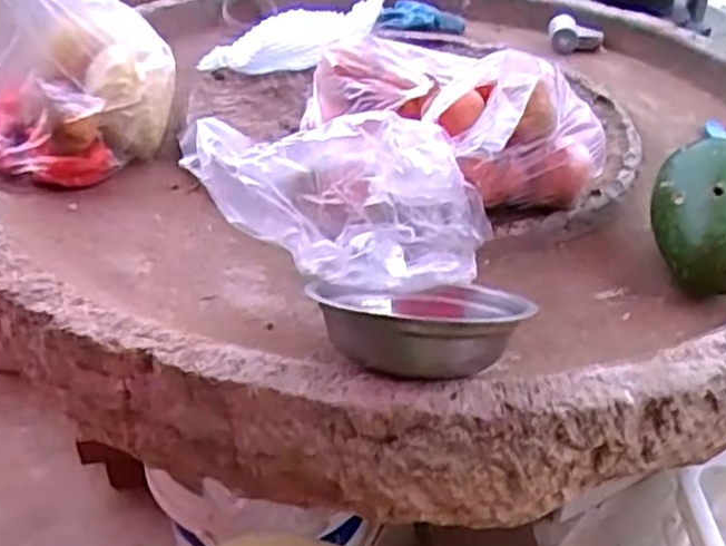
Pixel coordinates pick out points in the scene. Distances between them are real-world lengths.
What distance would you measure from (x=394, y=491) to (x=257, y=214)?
0.251 meters

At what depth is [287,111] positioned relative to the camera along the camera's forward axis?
1075 millimetres

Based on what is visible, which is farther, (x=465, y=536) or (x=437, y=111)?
(x=465, y=536)

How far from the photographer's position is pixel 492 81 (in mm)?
699

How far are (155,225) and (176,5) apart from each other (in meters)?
0.835

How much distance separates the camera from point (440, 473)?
54.4 cm

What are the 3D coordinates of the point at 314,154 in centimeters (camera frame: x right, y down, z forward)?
(-3.9, -9.6, 62.9)

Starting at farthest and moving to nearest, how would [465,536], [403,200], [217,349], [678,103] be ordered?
[678,103] → [465,536] → [403,200] → [217,349]

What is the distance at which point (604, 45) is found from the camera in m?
1.176

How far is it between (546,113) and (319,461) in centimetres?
37.4

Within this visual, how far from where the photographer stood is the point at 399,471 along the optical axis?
1.791 feet

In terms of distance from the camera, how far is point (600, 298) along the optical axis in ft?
2.229

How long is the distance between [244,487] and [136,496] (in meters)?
0.638

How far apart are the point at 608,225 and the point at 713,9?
3.872ft

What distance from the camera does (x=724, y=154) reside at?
65.9 cm

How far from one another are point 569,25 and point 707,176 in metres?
0.576

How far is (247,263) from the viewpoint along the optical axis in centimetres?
74.6

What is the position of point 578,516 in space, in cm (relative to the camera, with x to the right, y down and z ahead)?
(20.3, 22.9, 72.5)

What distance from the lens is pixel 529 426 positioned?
514 mm

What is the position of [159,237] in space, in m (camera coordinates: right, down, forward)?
(-0.211, -0.036, 0.807)

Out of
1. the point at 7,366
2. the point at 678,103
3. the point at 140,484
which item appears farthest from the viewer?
the point at 7,366

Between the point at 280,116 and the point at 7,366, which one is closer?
the point at 280,116

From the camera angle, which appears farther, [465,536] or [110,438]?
[465,536]
